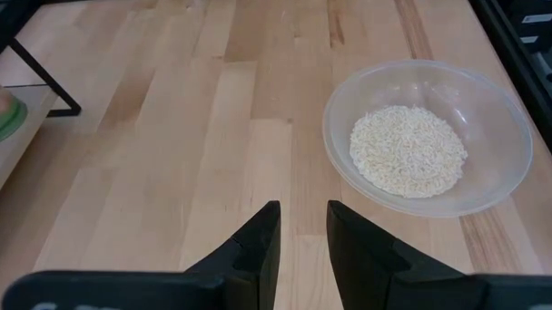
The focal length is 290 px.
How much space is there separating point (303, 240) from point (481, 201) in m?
0.14

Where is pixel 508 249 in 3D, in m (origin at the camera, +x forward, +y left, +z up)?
(0.224, -0.180, -0.074)

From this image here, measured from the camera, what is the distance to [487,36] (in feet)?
1.19

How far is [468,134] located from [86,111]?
1.424ft

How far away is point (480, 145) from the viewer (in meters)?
0.26

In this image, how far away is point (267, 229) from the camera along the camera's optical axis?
3.11 inches

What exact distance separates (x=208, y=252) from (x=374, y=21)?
14.20 inches

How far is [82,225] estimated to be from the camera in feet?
0.93

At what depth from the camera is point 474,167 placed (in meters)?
0.25

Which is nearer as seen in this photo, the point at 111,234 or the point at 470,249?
the point at 470,249

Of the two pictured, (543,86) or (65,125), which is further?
(65,125)

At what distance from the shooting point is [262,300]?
0.06 meters

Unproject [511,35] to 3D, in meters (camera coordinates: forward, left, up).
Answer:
(0.350, -0.281, 0.142)

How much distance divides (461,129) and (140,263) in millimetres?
316

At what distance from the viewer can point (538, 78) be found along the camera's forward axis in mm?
302

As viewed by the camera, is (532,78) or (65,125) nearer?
(532,78)

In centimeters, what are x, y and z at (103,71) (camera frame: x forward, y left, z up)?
(41.5, 24.4, 11.9)

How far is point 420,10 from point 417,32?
0.05m

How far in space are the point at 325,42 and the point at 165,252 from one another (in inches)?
12.41

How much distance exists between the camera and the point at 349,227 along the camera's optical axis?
82 mm

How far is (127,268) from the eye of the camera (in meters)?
0.25

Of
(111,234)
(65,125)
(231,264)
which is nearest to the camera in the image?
(231,264)

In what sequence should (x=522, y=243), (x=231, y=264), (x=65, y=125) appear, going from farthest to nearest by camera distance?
(x=65, y=125), (x=522, y=243), (x=231, y=264)
